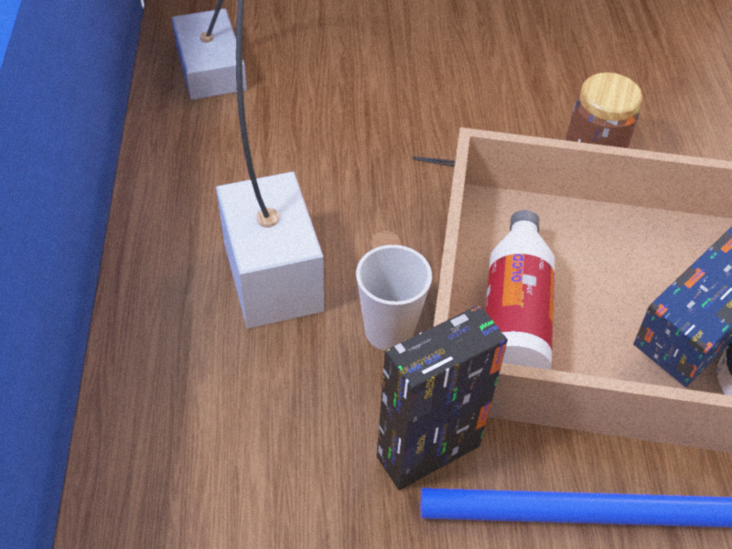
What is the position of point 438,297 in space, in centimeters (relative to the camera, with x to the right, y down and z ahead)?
(6.6, 2.1, 84.3)

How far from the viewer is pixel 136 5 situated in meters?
1.261

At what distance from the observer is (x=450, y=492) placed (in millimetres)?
781

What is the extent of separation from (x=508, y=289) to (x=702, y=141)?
1.260 feet

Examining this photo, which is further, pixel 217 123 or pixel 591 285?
pixel 217 123

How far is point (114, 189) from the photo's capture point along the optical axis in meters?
1.016

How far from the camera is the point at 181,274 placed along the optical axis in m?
0.946

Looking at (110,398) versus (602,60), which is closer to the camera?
(110,398)

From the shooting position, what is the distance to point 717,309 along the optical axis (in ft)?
2.630

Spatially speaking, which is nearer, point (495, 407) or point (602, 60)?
point (495, 407)

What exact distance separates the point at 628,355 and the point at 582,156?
0.218 meters

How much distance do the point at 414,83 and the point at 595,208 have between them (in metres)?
0.279

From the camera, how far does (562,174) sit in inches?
39.28

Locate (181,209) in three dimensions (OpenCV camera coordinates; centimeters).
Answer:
(-19.9, -7.0, 100.0)

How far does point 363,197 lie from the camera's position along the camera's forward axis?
1019mm

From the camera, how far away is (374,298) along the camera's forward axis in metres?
0.822

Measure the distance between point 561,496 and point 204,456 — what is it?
12.28 inches
